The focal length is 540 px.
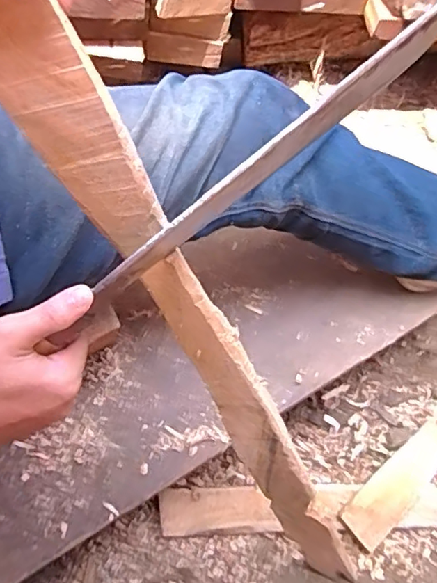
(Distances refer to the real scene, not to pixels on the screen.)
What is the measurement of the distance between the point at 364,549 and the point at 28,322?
69.5cm

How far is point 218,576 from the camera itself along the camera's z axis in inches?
31.60

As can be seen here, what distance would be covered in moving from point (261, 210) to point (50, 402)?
287 millimetres

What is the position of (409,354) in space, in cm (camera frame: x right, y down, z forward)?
(30.7, 9.7, 90.1)

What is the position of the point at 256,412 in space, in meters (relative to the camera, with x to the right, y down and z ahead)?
(0.033, 0.106, 0.505)

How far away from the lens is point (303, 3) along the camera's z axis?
0.762 meters

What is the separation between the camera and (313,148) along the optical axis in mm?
551

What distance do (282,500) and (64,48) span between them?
540 mm

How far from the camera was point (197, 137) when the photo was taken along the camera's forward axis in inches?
18.80

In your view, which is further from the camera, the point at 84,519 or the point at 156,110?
the point at 84,519

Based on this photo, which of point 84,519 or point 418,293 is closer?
point 84,519

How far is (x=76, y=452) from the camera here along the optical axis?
668 mm

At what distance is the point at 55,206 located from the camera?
0.442 metres

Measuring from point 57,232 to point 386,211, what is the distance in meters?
0.383

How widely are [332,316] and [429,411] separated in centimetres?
27.1

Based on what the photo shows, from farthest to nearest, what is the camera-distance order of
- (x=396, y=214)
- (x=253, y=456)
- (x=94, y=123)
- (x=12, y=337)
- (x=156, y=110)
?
(x=396, y=214) > (x=253, y=456) > (x=156, y=110) > (x=12, y=337) > (x=94, y=123)

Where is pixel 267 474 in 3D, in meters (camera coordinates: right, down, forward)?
(0.051, 0.190, 0.603)

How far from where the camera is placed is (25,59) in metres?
0.264

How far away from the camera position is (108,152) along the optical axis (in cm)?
30.3

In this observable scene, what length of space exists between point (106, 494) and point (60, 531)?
6.0 centimetres

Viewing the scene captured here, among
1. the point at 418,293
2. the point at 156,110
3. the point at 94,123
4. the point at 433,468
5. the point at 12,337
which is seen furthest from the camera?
the point at 433,468

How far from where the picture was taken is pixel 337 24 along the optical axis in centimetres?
85.0

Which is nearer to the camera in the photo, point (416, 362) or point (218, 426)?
point (218, 426)
